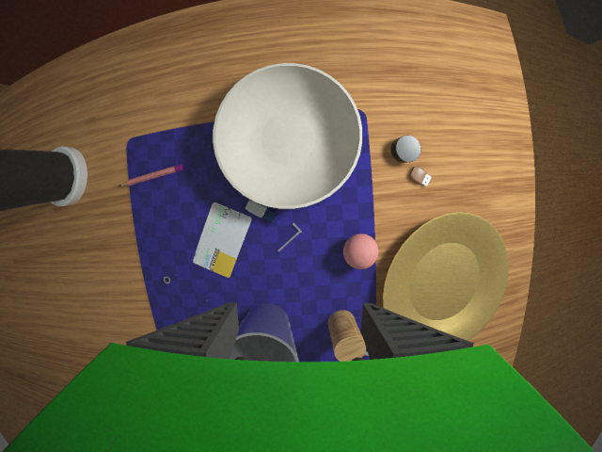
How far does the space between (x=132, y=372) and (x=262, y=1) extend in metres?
0.428

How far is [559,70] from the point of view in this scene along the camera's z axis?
118.5cm

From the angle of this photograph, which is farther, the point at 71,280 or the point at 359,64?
the point at 71,280

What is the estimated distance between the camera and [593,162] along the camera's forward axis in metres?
1.284

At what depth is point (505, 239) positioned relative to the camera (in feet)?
1.220

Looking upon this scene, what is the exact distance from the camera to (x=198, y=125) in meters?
0.338

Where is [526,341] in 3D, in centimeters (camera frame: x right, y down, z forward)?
(155.1, 79.3, 147.0)

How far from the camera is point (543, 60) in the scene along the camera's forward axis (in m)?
1.179

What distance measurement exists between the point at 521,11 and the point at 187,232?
223.8 centimetres

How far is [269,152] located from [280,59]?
12.4 centimetres

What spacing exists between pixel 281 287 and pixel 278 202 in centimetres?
11.9

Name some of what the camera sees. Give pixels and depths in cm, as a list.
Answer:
- hex key (293,237): 35.9 cm
- bowl (287,136): 33.9 cm
- cylinder (345,336): 31.1 cm
- card (221,239): 36.0 cm
- plug (261,211): 34.4 cm
- ball (360,251): 32.4 cm

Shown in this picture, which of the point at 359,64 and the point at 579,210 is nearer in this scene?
the point at 359,64

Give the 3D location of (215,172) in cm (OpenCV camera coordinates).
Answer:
(-10.6, -6.6, 34.8)

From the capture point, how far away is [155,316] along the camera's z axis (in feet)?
1.238

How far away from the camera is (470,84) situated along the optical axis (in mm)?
335

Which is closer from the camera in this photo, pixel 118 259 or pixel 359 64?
pixel 359 64

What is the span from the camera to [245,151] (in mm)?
335
